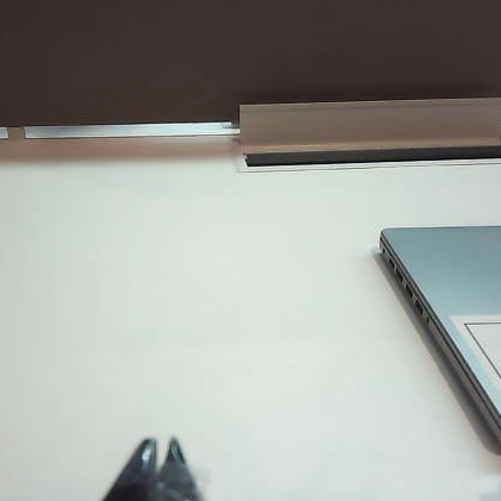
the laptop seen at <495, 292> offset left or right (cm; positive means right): 21
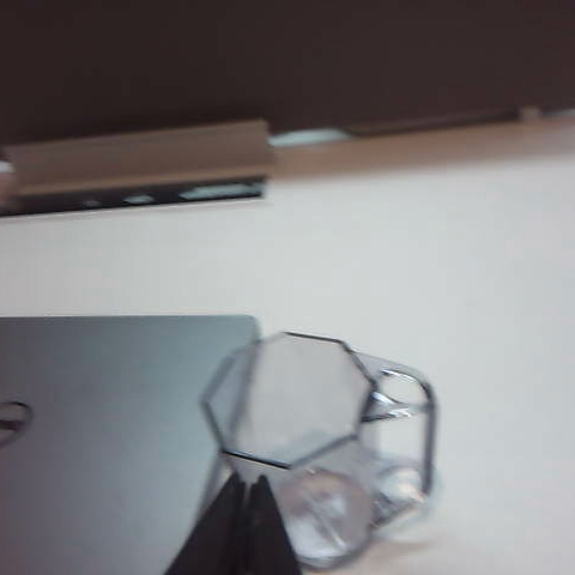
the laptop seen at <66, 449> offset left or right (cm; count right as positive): -15
